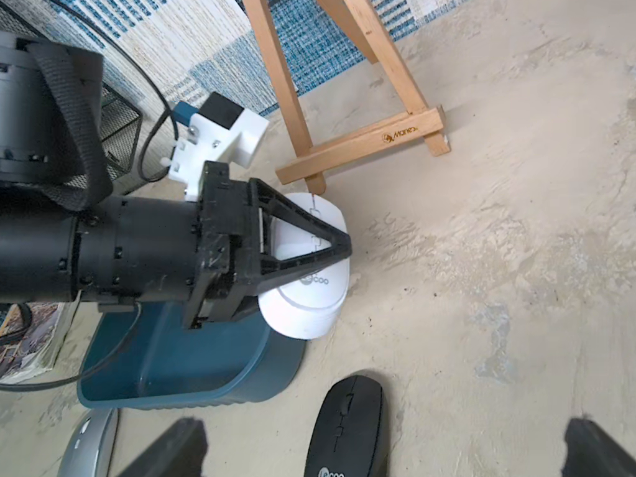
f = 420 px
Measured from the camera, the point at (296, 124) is 46.7 centimetres away.
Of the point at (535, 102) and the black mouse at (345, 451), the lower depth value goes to the black mouse at (345, 451).
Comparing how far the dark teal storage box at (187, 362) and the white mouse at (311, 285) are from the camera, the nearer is the white mouse.
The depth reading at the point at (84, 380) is 47.3 centimetres.
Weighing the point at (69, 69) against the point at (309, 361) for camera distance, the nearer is the point at (69, 69).
